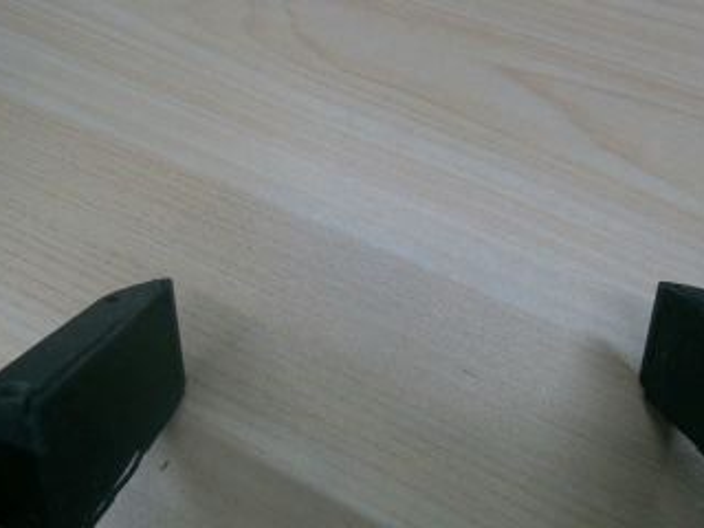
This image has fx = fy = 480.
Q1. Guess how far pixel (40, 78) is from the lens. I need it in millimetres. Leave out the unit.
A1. 139

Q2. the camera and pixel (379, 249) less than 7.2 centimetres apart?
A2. no

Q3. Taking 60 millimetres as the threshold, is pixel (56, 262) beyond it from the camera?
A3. yes

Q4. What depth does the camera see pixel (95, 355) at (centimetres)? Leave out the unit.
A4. 6.2

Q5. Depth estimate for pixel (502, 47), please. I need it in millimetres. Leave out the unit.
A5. 140

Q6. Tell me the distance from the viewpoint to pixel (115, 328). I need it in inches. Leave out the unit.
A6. 2.6

